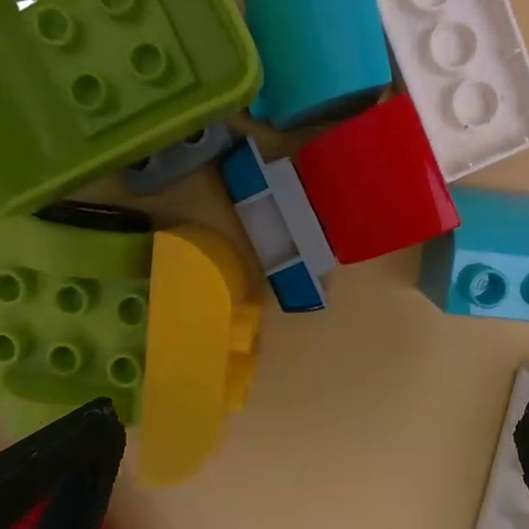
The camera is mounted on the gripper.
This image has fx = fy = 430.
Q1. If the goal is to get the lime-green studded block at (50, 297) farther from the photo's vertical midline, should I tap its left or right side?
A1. right

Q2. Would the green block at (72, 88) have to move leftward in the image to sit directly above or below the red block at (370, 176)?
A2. no

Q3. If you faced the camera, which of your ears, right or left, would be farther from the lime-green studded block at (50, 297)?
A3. left

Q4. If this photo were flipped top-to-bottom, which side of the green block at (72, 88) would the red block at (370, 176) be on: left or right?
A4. right

